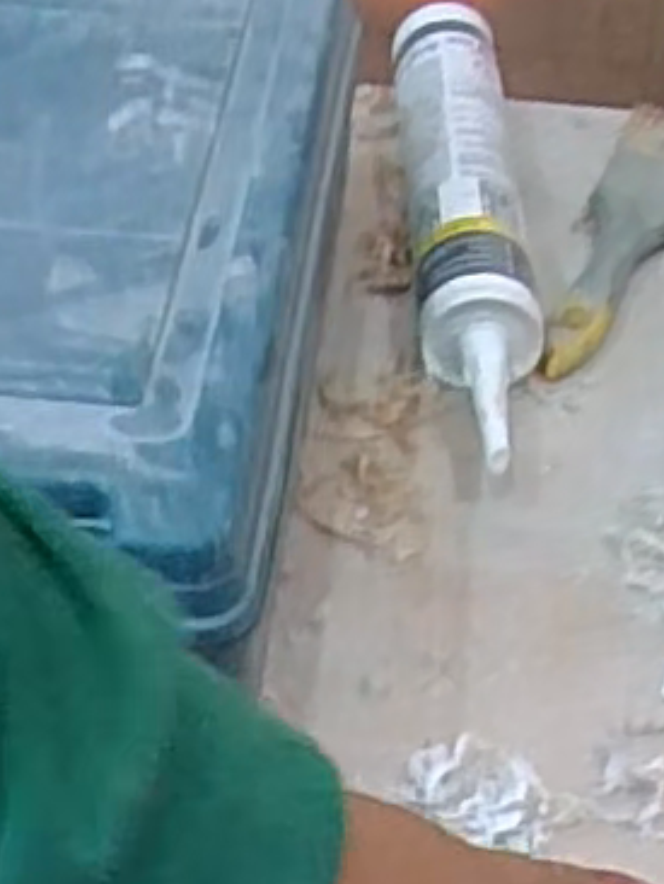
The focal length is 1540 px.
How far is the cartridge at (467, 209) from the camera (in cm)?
65.2
